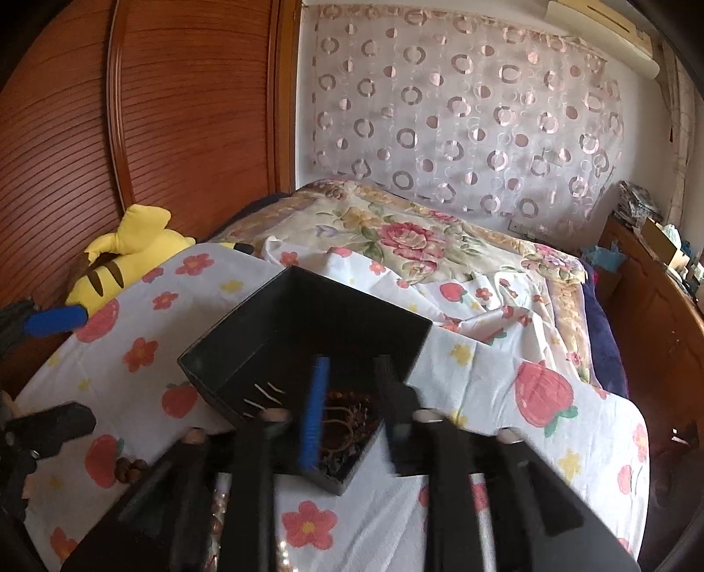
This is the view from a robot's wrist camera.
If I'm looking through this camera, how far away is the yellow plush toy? 46.1 cm.
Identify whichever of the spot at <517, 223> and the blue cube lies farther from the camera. Not found.
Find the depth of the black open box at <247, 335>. 20.3 cm.
